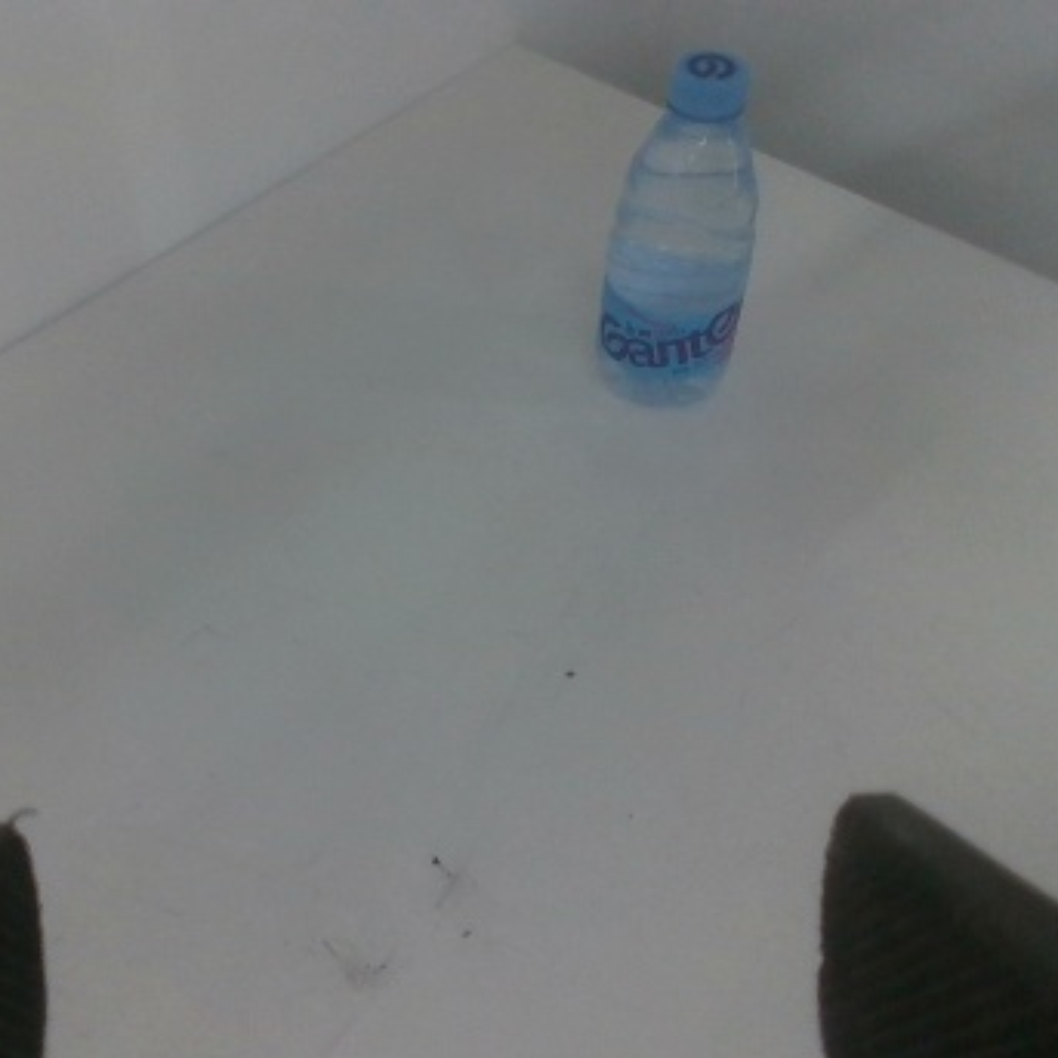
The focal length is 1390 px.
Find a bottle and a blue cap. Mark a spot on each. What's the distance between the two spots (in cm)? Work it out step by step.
Bottle: pixel (680, 245), depth ≈ 59.9 cm
Blue cap: pixel (714, 78), depth ≈ 56.0 cm
Gap in the image plane ≈ 5.8 cm
Depth gap = 59.9 - 56.0 = 3.9 cm
Straight-line distance = sqrt(gap in the image plane^2 + depth gap^2) = sqrt(5.8^2 + 3.9^2) = 7.0 cm
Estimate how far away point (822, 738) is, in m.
0.553
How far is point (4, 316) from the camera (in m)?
0.705
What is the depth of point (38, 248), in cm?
69.6
